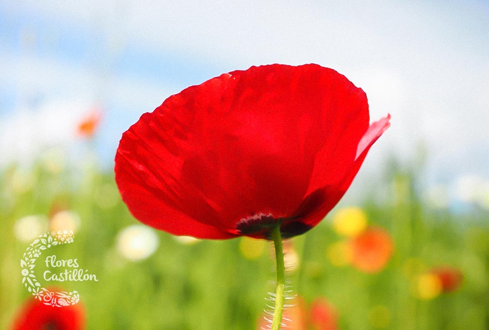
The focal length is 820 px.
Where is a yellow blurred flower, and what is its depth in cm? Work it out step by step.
Position in the image: (349, 221)
Opposite edges: (332, 223), (366, 219)
Apparent size = √((366 - 332)² + (223 - 219)²) = 34 px
Real size ≈ 3.7 cm
Depth = focal length × real size / apparent size = 820 × 3.7 / 34 = 89.2 cm
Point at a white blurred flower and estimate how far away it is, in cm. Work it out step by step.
Position in the image: (137, 242)
Opposite edges: (117, 245), (158, 238)
Apparent size = √((158 - 117)² + (245 - 238)²) = 42 px
Real size ≈ 4.5 cm
Depth = focal length × real size / apparent size = 820 × 4.5 / 42 = 87.9 cm
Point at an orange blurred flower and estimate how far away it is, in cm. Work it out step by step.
Position in the image: (371, 250)
Opposite edges: (359, 269), (384, 229)
Apparent size = √((384 - 359)² + (269 - 229)²) = 47 px
Real size ≈ 4.8 cm
Depth = focal length × real size / apparent size = 820 × 4.8 / 47 = 83.7 cm
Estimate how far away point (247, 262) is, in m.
0.951
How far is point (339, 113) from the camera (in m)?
0.375
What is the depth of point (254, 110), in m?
0.371
